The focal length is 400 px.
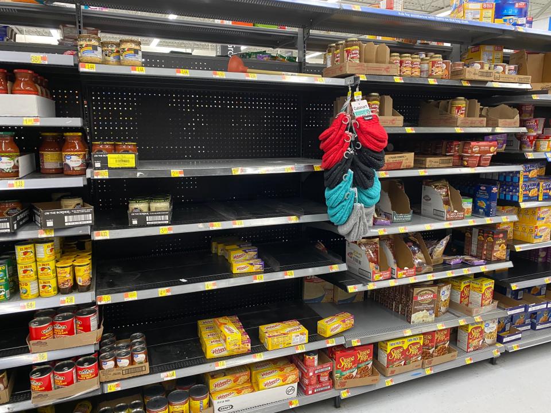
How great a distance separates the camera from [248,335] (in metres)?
2.64

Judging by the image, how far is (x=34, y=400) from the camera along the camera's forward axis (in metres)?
2.02

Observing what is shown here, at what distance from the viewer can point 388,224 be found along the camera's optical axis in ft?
9.15

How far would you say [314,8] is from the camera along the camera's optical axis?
2.38 meters

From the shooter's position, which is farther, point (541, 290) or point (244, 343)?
point (541, 290)

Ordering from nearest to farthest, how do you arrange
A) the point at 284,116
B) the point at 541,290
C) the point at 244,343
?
the point at 244,343 → the point at 284,116 → the point at 541,290

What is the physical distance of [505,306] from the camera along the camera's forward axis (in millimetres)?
3422

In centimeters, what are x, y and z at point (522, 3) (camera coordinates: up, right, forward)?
(153, 187, 303)

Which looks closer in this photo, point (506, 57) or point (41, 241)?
point (41, 241)

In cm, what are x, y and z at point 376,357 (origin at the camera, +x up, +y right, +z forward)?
(-113, 75, 300)

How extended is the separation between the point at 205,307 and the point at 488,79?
2.61 metres

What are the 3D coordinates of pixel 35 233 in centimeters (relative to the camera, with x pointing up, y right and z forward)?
(-13, -116, 194)

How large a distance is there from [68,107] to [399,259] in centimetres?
244

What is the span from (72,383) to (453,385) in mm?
2592

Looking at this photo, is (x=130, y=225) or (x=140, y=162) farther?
(x=140, y=162)

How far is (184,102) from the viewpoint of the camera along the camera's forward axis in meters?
2.71

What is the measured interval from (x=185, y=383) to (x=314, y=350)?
0.85 m

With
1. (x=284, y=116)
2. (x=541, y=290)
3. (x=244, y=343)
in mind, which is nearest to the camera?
(x=244, y=343)

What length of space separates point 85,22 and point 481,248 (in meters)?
3.33

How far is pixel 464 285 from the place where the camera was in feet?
10.4

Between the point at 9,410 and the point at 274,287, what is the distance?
5.96ft

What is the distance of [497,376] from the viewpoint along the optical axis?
312 cm

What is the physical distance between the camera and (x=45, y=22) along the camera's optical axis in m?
2.52
